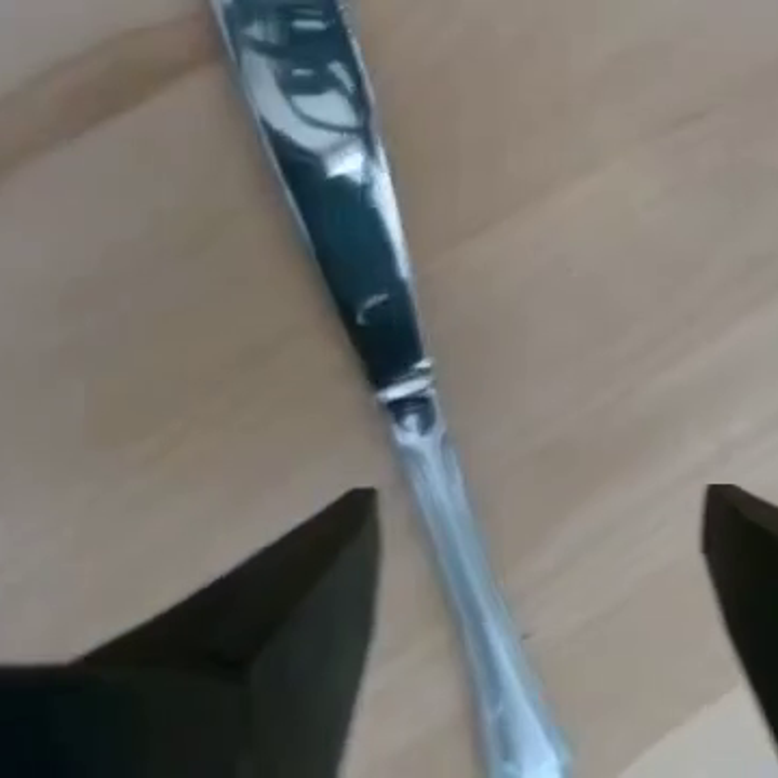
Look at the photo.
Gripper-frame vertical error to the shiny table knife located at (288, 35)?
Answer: up: 7.1 cm
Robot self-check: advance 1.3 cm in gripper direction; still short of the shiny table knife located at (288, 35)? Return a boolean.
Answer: true
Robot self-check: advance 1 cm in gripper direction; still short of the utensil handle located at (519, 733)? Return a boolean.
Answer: true
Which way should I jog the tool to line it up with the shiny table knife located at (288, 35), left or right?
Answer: left
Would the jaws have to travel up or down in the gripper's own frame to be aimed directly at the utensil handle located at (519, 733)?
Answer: down
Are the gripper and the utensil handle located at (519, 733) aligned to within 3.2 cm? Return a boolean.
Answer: false
